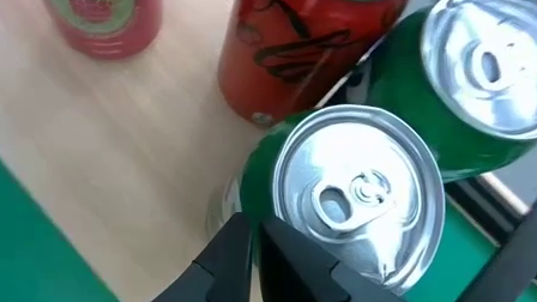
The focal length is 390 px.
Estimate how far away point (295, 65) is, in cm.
16.2
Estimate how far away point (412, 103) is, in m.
0.132
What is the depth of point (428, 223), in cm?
11.6
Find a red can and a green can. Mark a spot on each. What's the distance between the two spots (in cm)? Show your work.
Red can: pixel (305, 25), depth ~ 13.9 cm
Green can: pixel (358, 198), depth ~ 11.3 cm
Gap across the image ~ 6.1 cm
Depth gap = 13.9 - 11.3 = 2.6 cm
Straight-line distance = sqrt(gap across the image**2 + depth gap**2) = sqrt(6.1**2 + 2.6**2) = 6.6 cm
